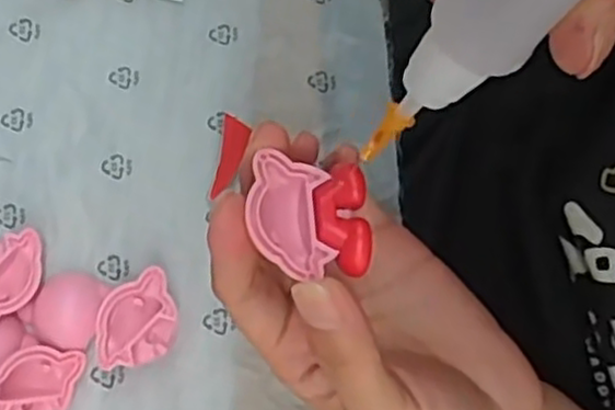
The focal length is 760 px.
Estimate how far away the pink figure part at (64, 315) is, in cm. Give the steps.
Edge pixels: (80, 272), (54, 347)
Real size ~ 2.9 cm
Size in the image = sqrt((80 - 54)**2 + (347 - 272)**2) = 79 px
Distance = focal length * real size / size in the image = 760 * 2.9 / 79 = 27.9 cm
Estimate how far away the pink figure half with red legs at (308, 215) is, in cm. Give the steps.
Edge pixels: (303, 163), (303, 281)
Real size ~ 3.3 cm
Size in the image = 281 - 163 = 118 px
Distance = focal length * real size / size in the image = 760 * 3.3 / 118 = 21.3 cm
